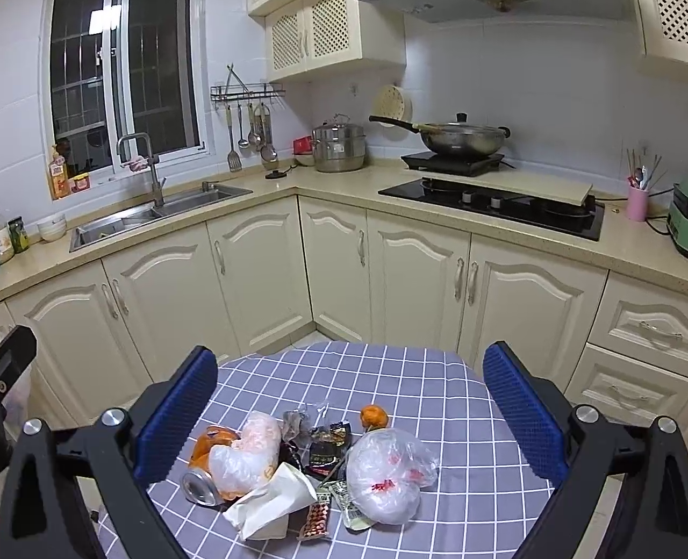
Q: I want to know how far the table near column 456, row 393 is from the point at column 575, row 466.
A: Best guess: 423 millimetres.
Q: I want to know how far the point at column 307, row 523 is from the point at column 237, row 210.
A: Best guess: 1140 millimetres.
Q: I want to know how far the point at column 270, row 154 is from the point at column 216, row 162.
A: Best guess: 316 millimetres.
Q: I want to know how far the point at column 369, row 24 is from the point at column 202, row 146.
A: Best guess: 1065 millimetres.
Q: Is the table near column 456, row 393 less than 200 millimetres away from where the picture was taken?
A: No
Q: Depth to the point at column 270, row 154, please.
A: It's about 1776 millimetres away.
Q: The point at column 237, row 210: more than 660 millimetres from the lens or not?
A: Yes
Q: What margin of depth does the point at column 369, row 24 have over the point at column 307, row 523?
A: The gap is 814 millimetres.
